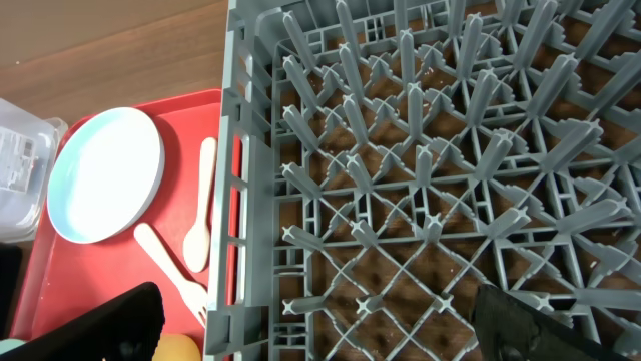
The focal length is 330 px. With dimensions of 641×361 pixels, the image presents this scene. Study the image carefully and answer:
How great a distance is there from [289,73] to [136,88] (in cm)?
30.4

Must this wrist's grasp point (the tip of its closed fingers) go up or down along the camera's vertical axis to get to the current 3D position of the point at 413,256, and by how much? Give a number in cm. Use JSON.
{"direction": "down", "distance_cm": 3.4}

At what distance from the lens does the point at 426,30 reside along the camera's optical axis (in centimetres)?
35.1

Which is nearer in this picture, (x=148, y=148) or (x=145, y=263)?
(x=145, y=263)

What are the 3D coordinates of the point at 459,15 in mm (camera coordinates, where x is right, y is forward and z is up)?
(140, 318, 162)

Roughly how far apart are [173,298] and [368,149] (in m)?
0.265

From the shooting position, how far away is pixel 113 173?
17.06 inches

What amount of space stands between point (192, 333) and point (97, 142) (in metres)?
0.306

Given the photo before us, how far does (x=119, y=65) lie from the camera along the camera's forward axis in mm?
513

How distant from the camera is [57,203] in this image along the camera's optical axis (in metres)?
0.432

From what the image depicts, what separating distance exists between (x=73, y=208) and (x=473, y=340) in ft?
1.625

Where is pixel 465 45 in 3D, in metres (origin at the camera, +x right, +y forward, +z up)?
(0.130, 0.284, 0.118)

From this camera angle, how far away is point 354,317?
29.3 centimetres

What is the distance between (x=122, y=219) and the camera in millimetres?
405

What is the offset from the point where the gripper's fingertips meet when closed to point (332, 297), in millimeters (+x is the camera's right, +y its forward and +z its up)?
(14, 208, -75)

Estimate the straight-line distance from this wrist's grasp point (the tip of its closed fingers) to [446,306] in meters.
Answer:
0.212

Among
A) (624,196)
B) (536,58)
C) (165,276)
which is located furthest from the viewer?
(165,276)

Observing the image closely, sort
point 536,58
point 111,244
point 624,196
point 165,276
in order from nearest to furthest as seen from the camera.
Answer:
1. point 624,196
2. point 536,58
3. point 165,276
4. point 111,244

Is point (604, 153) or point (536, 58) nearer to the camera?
point (604, 153)

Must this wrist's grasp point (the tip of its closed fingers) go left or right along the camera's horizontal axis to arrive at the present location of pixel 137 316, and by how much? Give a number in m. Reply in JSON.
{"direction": "left", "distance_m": 0.045}

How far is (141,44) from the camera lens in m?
0.514

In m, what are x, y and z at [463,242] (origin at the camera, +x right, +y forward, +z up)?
(0.128, 0.284, -0.055)

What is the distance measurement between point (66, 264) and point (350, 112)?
411 mm

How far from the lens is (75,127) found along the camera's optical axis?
476mm

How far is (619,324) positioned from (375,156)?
0.228 meters

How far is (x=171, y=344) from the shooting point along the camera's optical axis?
30.2 centimetres

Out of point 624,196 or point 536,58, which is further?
point 536,58
